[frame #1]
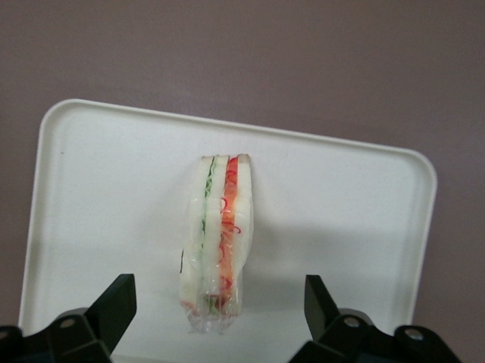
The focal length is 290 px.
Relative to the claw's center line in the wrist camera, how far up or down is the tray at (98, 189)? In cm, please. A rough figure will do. According to the wrist camera, the tray at (98, 189) sits relative to the claw's center line at 3 cm up.
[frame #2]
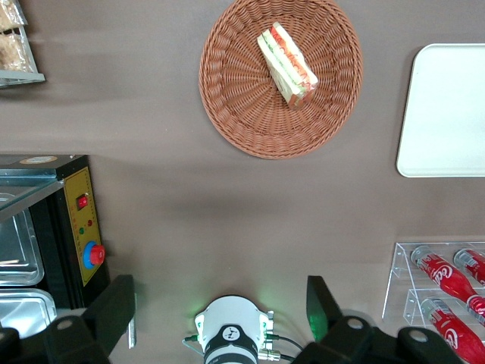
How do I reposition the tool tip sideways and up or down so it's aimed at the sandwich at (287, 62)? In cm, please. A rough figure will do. To aim the arm at the sandwich at (287, 62), jog it 8 cm to the right and 20 cm up.
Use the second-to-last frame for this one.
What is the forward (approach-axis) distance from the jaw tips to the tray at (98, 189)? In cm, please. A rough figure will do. The forward distance from the fingertips along the gripper's pointing direction to the tray at (98, 189) is 13 cm.
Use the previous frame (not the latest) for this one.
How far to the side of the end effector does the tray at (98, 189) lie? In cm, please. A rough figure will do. The left/right gap between the gripper fingers and the tray at (98, 189) measures 13 cm to the left.
